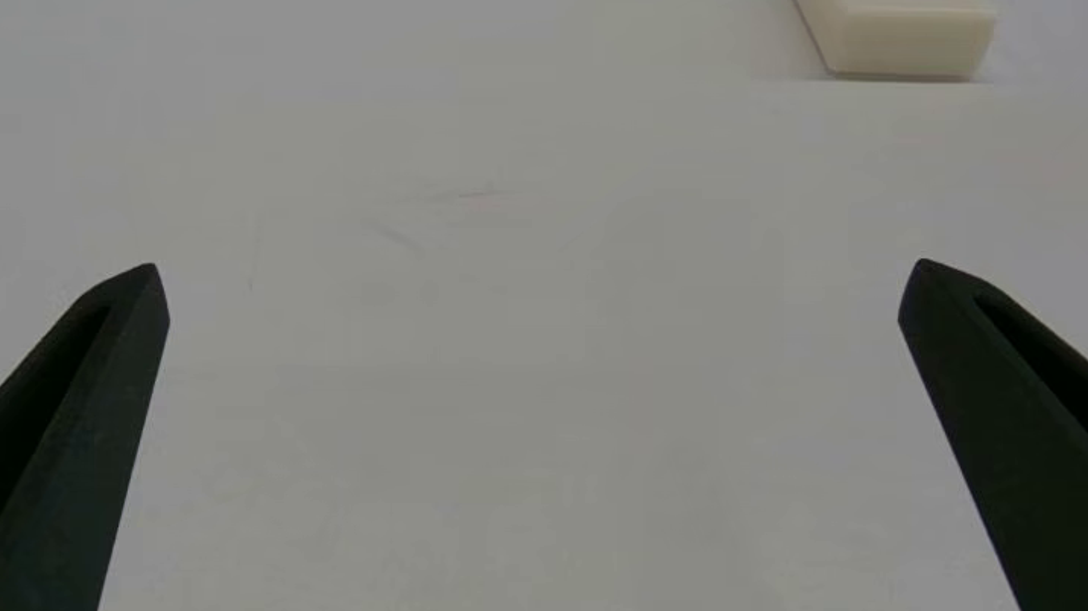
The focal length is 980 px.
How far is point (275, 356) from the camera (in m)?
0.272
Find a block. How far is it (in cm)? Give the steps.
Location: (889, 3)
Endpoints: (794, 0), (994, 9)
Apparent size = sqrt((994 - 794)^2 + (9 - 0)^2) = 200 px
Real size: about 7.7 cm
Depth = focal length * real size / apparent size = 980 * 7.7 / 200 = 37.7 cm
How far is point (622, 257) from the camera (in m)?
0.304
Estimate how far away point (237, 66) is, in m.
0.390
